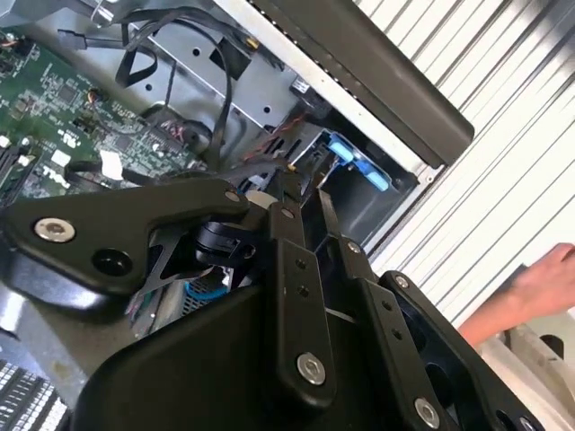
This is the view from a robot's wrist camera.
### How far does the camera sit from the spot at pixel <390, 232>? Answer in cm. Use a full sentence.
The distance from the camera to the spot at pixel <390, 232> is 22.9 centimeters.

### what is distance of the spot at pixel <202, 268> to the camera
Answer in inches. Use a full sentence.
The spot at pixel <202, 268> is at a depth of 4.2 inches.

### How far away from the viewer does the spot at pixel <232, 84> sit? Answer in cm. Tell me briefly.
The depth of the spot at pixel <232, 84> is 25.0 centimeters.

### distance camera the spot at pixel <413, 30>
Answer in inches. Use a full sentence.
From the viewpoint of this photo, the spot at pixel <413, 30> is 13.7 inches away.

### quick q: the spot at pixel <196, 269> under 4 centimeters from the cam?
Nope

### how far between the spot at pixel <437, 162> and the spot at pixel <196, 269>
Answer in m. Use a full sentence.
Taking depth into account, the spot at pixel <437, 162> and the spot at pixel <196, 269> are 0.168 meters apart.

